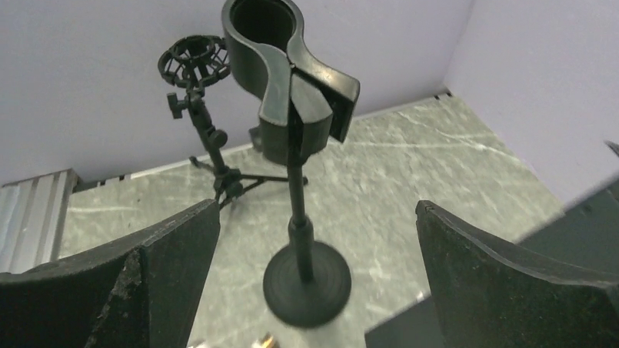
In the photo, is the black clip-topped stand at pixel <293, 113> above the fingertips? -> Yes
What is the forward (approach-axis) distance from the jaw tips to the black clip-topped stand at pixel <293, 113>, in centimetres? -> 4.3 centimeters
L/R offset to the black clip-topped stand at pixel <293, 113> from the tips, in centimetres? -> Left: 1.2 centimeters
